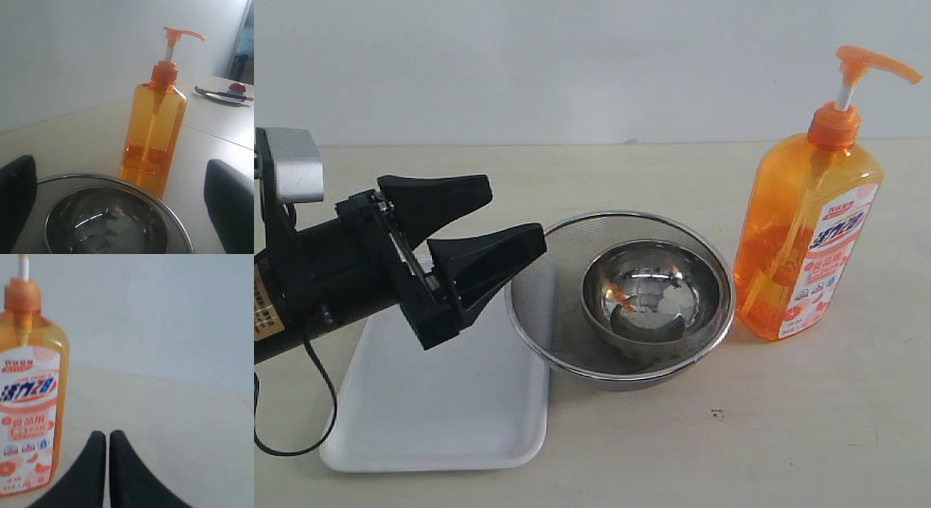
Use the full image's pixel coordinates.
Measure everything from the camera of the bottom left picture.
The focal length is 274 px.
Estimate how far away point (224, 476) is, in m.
0.426
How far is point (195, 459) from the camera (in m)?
0.449
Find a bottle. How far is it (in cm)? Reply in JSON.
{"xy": [23, 409], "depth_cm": 29.5}
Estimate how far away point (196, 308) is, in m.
0.629
